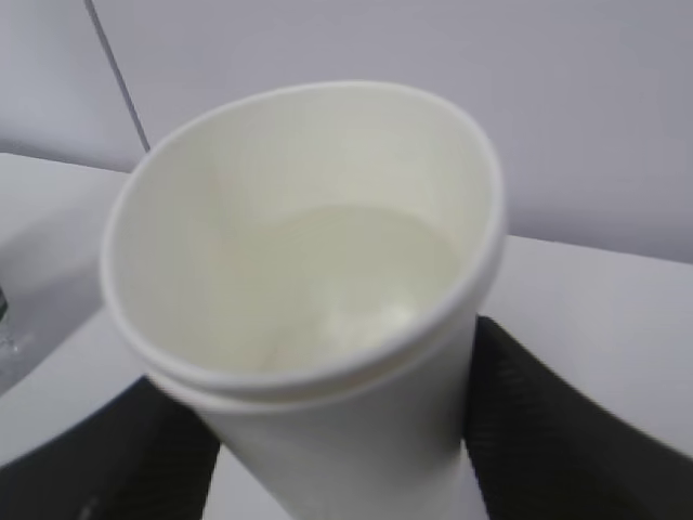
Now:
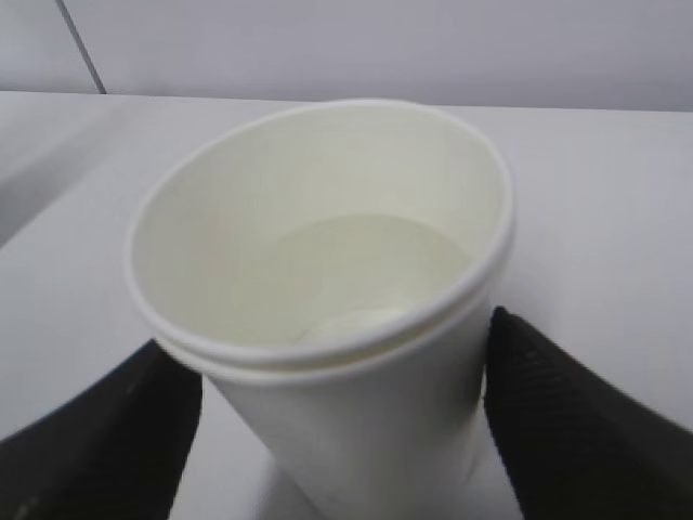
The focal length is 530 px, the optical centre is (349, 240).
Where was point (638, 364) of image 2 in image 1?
out of view
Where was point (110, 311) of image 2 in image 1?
hidden
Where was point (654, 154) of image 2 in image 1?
[678, 314]
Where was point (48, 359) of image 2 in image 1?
hidden
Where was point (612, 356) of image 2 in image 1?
out of view
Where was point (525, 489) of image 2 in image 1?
on the gripper
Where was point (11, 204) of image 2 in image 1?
[76, 297]
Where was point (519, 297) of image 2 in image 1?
hidden
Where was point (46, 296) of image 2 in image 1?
hidden
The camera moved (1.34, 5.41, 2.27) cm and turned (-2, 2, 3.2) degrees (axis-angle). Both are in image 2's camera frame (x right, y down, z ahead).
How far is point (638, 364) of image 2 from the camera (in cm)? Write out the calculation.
Same point in image 1: out of view, so can't triangulate
Estimated depth ≈ 16.0 cm
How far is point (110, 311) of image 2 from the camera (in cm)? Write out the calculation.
Same point in image 1: hidden, so can't triangulate
Estimated depth ≈ 22.2 cm
